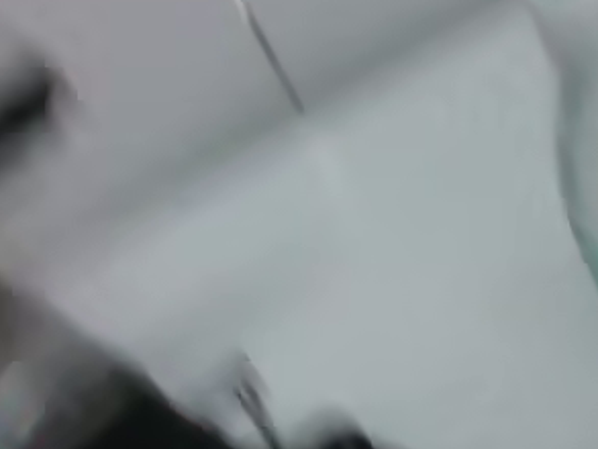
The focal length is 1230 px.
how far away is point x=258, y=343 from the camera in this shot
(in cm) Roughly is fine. 61 cm
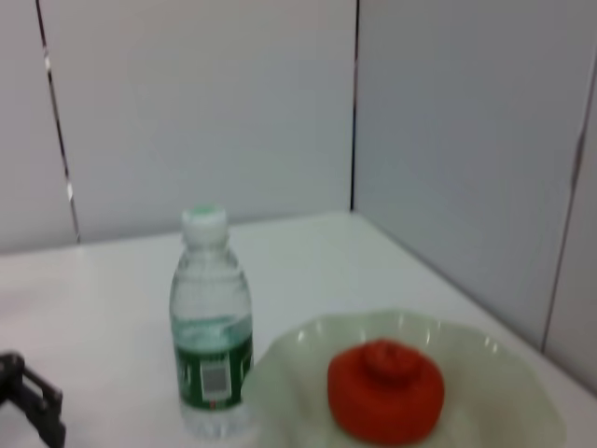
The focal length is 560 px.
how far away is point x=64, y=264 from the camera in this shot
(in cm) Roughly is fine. 71 cm
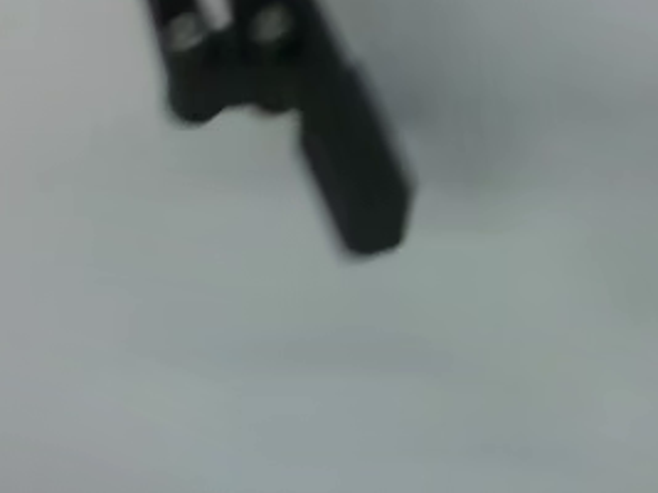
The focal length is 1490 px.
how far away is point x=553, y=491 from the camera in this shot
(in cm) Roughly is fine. 23 cm
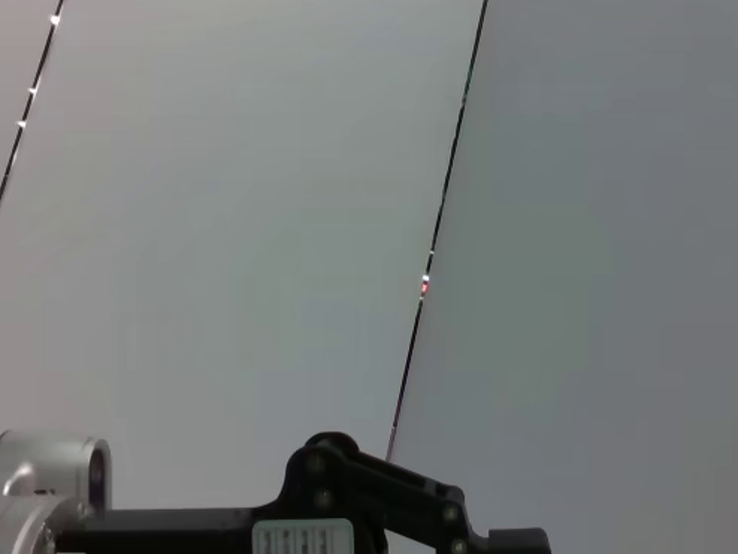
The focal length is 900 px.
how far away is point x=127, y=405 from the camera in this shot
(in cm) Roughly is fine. 79 cm
